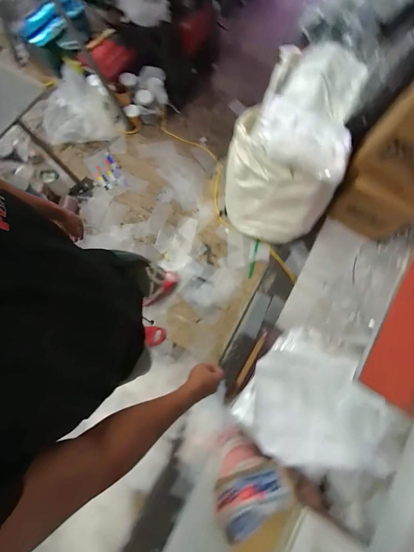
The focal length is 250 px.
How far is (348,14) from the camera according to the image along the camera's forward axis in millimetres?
1417

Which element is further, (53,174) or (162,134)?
(162,134)

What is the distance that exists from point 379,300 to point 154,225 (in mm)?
1408

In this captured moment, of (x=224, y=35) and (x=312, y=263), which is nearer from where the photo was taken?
(x=312, y=263)

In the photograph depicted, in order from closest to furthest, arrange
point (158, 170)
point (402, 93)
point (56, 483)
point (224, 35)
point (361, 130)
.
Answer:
1. point (56, 483)
2. point (402, 93)
3. point (361, 130)
4. point (158, 170)
5. point (224, 35)

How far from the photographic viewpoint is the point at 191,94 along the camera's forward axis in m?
1.739

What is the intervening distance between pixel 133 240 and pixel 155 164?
0.565 m

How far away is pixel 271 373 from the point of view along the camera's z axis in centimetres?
81.5

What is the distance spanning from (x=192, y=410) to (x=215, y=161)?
155.2 centimetres

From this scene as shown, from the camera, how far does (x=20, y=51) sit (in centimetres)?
164.9

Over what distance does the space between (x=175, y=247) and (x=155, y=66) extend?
1.189m

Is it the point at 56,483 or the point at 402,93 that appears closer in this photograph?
the point at 56,483

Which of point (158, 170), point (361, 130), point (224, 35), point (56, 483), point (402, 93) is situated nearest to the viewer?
point (56, 483)

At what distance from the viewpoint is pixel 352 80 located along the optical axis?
1.332 metres

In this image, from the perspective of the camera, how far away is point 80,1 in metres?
1.534

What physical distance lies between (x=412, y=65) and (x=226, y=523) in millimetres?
2031

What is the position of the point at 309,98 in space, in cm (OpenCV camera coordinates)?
(59.6, -102.8, 142.2)

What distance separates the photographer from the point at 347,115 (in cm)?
140.6

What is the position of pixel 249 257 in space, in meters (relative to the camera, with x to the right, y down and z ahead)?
(0.265, -0.115, 1.547)

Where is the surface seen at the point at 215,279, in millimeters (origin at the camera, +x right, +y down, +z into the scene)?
(54, 21, 1515)

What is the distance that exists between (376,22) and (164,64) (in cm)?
151.9

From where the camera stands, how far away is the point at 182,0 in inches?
61.17

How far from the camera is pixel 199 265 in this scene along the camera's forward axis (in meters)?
1.540
